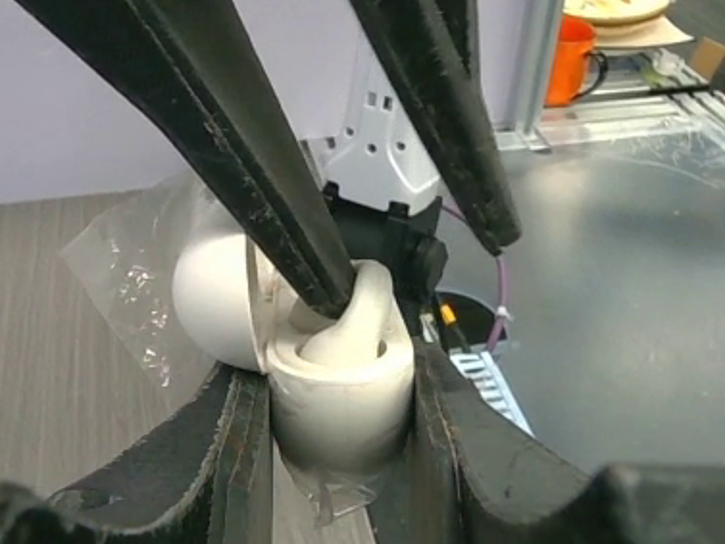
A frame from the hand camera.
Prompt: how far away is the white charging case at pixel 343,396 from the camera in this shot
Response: About 11.2 centimeters.

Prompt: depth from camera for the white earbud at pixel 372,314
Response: The camera is 12.2 centimeters from the white earbud at pixel 372,314.

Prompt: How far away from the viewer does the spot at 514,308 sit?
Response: About 62.8 centimeters.

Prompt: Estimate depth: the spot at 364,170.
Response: Close to 46.5 centimeters.

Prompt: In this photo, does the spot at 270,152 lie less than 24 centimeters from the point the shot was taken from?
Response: Yep

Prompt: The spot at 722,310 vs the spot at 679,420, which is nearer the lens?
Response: The spot at 679,420, by the look of it.

